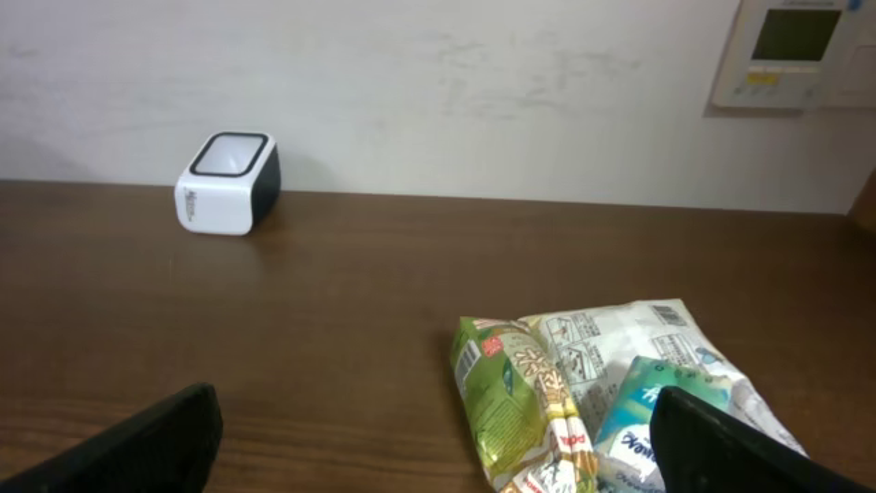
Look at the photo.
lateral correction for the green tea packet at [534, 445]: right
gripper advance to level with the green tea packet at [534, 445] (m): 0.099
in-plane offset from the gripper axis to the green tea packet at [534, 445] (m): right by 0.053, then down by 0.125
